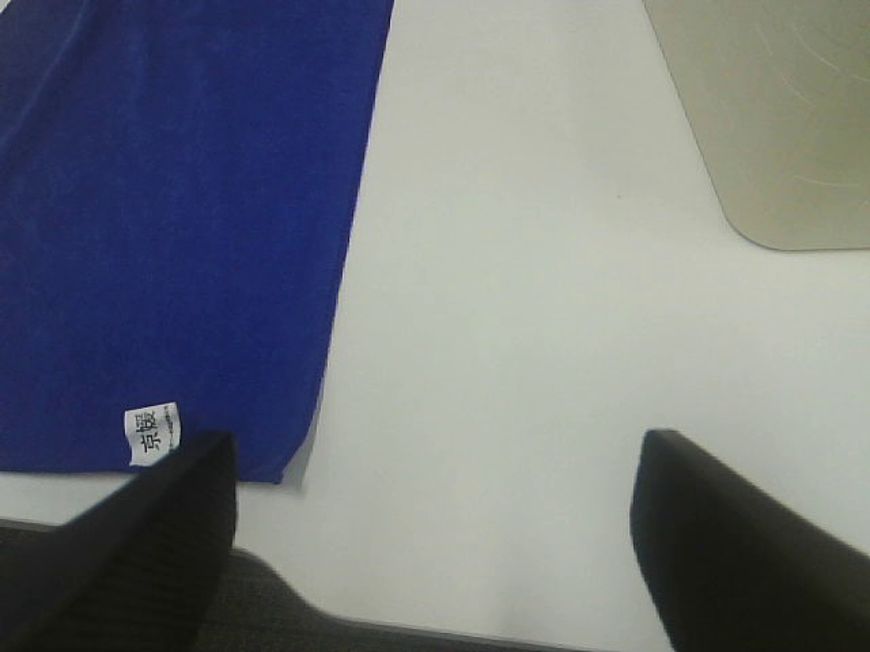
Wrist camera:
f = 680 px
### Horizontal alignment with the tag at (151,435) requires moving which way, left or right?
Confirmed: left.

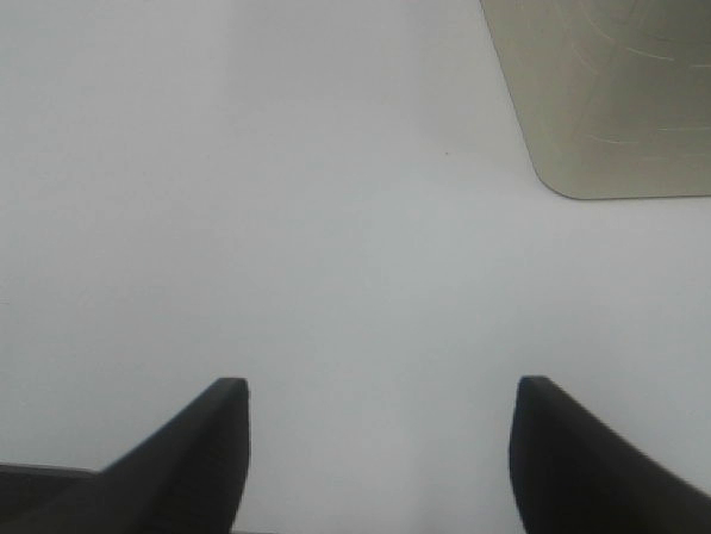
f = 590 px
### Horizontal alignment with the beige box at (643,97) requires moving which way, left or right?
Confirmed: right.

